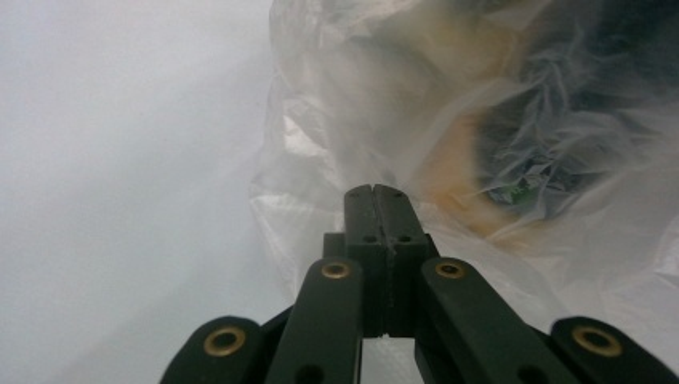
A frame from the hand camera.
range to the surface at (0, 172):
13.2 centimeters
depth separation the surface at (47, 221) to the surface at (149, 60):
6.2 centimeters
the surface at (152, 200) depth (from camera):
13.8 centimeters
the surface at (149, 229) range from camera:
13.1 centimeters
